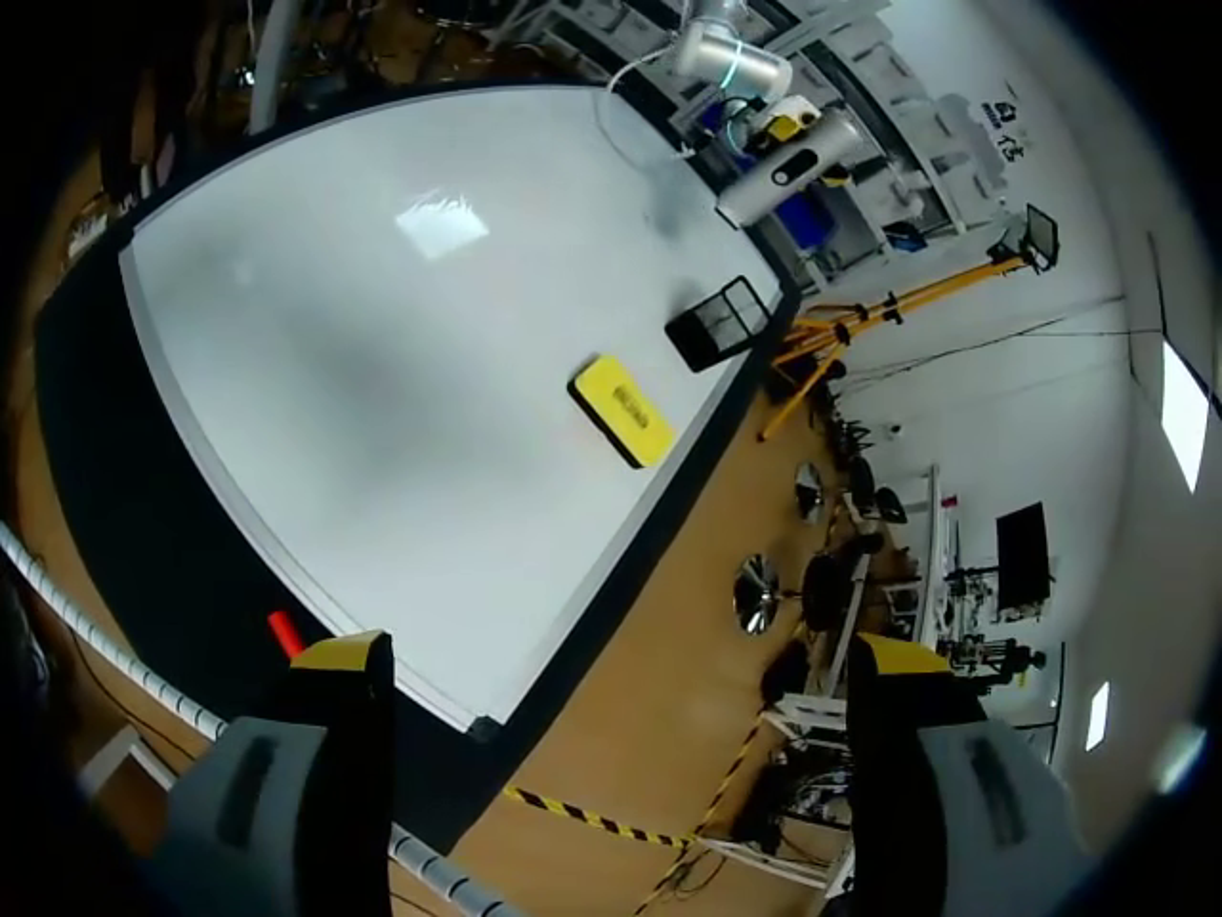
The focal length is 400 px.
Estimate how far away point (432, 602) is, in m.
0.256
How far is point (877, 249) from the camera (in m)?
1.757
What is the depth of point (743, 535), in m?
1.743
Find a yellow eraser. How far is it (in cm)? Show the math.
Position in the image: (604, 390)
Edges: (587, 368), (661, 457)
Apparent size = sqrt((661 - 587)**2 + (457 - 368)**2) = 116 px
Physical size ~ 11.1 cm
Distance = focal length * physical size / apparent size = 400 * 11.1 / 116 = 38.3 cm
